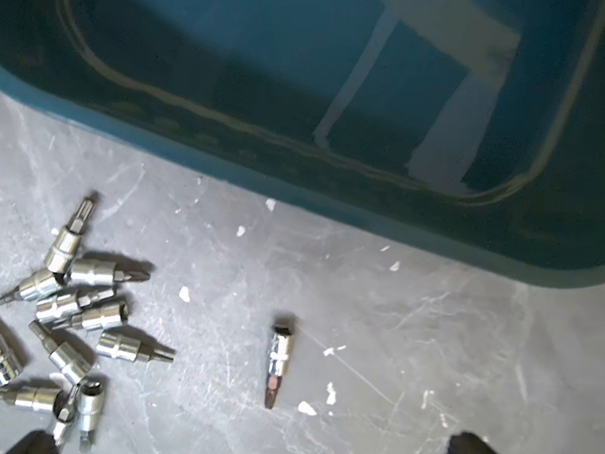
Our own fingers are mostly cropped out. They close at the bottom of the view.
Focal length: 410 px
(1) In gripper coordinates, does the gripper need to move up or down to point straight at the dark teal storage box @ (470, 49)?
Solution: up
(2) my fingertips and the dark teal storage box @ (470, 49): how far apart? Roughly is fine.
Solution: approximately 17 centimeters
